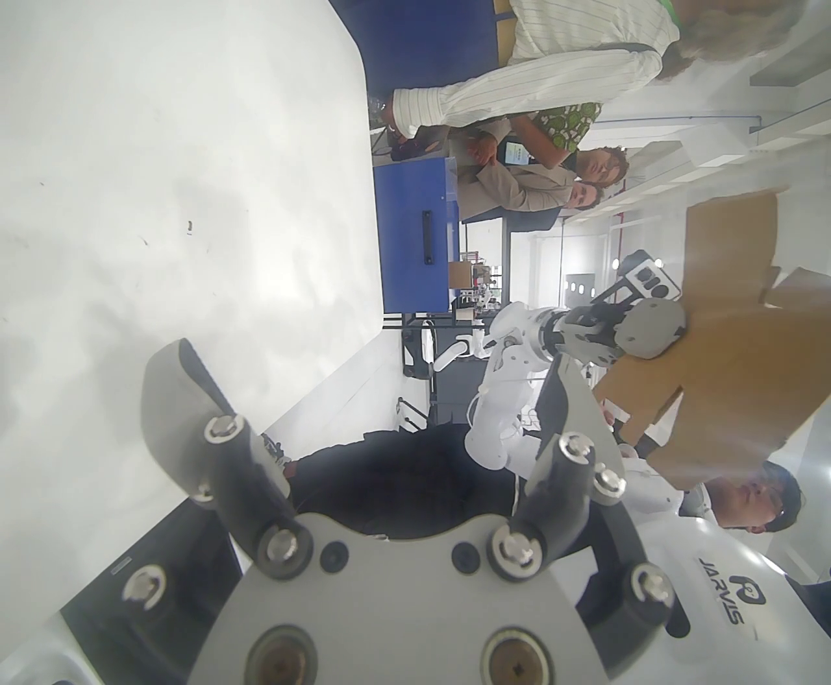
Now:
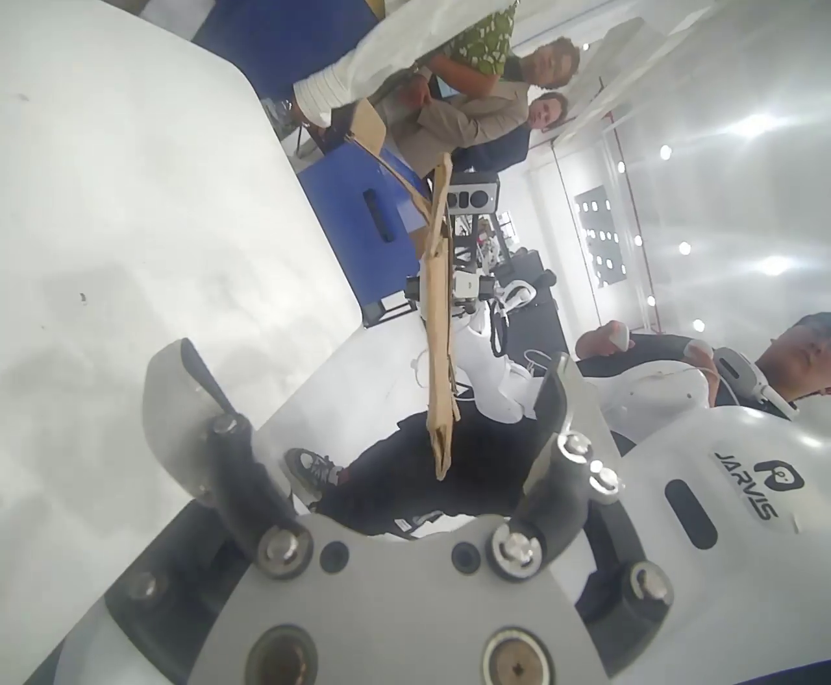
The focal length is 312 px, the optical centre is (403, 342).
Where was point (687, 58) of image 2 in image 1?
[706, 191]
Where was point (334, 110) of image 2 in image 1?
[422, 127]
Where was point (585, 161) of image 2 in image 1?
[586, 246]
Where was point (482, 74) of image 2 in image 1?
[554, 146]
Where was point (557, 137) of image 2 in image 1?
[570, 217]
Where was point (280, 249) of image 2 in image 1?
[345, 238]
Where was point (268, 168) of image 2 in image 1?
[355, 156]
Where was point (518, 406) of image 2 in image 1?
[507, 460]
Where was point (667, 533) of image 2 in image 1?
hidden
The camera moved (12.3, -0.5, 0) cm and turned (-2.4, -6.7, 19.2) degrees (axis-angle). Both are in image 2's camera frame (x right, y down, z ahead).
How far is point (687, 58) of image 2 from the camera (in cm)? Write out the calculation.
Same point in image 1: (706, 191)
Lens distortion: too large to triangulate
Depth ~ 413.7 cm
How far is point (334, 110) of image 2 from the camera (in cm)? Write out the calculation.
Same point in image 1: (422, 127)
Lens distortion: small
With the camera's turn undone = (422, 127) rotated by (2.4, 6.7, -19.2) degrees = (383, 107)
Shift in x = 383 - 334 = 49 px
Pixels from centre = 383 - 403 = -20 px
Depth = (focal length * move right - pixels from centre * move ahead) / shift = (312 * 12.3 - (-20) * 0) / 49 = (3837.6 - 0) / 49 = 3837.6 / 49 = 78.3 cm
